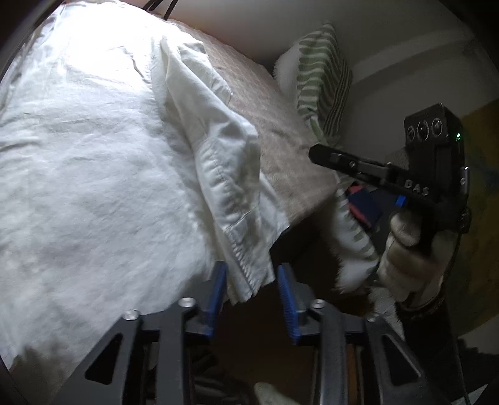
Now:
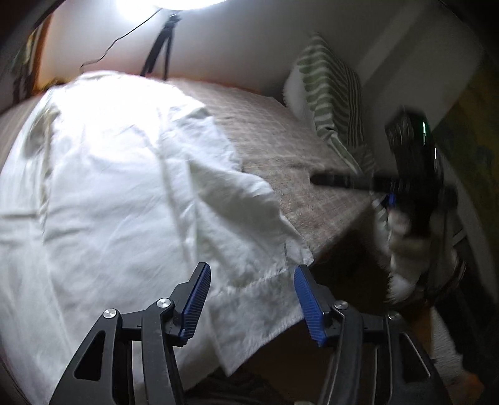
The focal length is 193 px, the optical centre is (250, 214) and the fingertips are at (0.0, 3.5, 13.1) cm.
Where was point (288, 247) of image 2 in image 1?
[263, 205]
